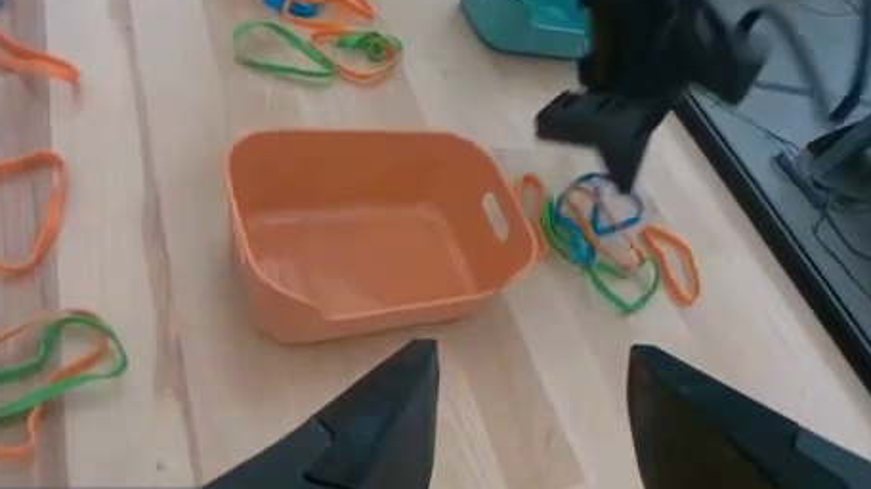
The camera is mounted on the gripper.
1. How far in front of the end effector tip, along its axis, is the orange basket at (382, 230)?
Looks like 26.9 centimeters.
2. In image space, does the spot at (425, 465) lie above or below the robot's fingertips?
The spot at (425, 465) appears below the robot's fingertips in the 2D image.
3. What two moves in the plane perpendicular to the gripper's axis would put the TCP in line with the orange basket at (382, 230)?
Shift 7.1 centimeters left and 6.2 centimeters down.
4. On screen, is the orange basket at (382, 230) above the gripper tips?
Yes.
